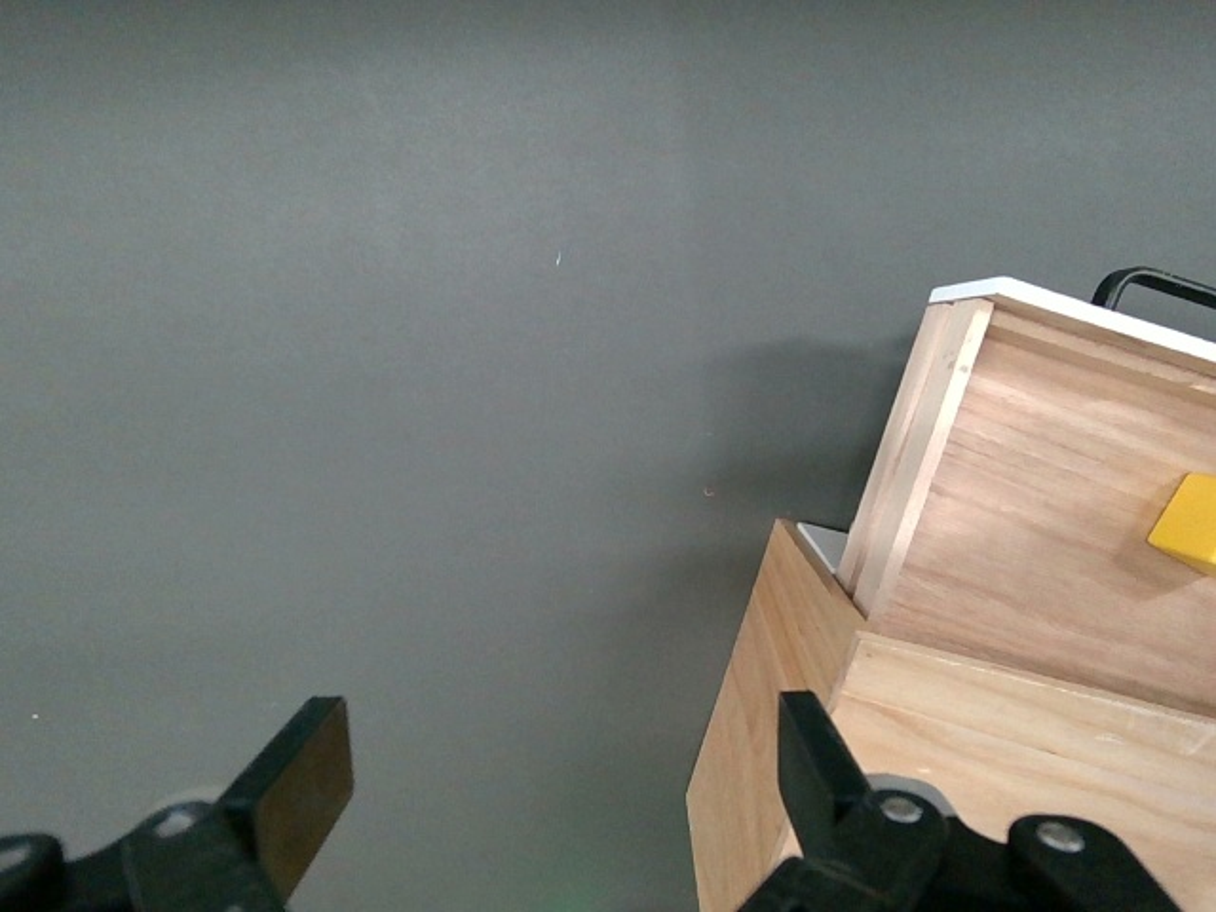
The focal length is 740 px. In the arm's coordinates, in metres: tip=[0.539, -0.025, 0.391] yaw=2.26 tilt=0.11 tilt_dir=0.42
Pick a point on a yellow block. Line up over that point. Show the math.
Yellow block: at (1184, 532)
Where the gripper would land: (615, 443)
Gap right in the image ≈ 0.332 m
Gap up in the image ≈ -0.035 m
Image right, in the arm's axes = (cos(yaw), sin(yaw)) = (cos(2.26), sin(2.26)) = (-0.636, 0.772)
Image up, in the arm's axes = (-sin(yaw), cos(yaw)) = (-0.772, -0.636)
Move = gap right × image right + gap up × image up = 0.332 × (-0.636, 0.772) + (-0.035) × (-0.772, -0.636) = (-0.184, 0.279) m
New position = tip + move = (0.539, -0.025) + (-0.184, 0.279) = (0.355, 0.254) m
Length of the move = √((-0.184)² + 0.279²) = 0.334 m
Already lined up (within 0.02 m)? 0.334 ≥ 0.02, so no
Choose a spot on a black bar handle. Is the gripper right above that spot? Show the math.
Black bar handle: at (1167, 284)
Where the gripper would land: (615, 443)
Gap right in the image ≈ 0.300 m
Gap up in the image ≈ 0.106 m
Image right, in the arm's axes = (cos(yaw), sin(yaw)) = (cos(2.26), sin(2.26)) = (-0.636, 0.772)
Image up, in the arm's axes = (-sin(yaw), cos(yaw)) = (-0.772, -0.636)
Move = gap right × image right + gap up × image up = 0.300 × (-0.636, 0.772) + 0.106 × (-0.772, -0.636) = (-0.273, 0.164) m
New position = tip + move = (0.539, -0.025) + (-0.273, 0.164) = (0.266, 0.139) m
Length of the move = √((-0.273)² + 0.164²) = 0.318 m
Lined up (within 0.02 m)? 0.318 ≥ 0.02, so no
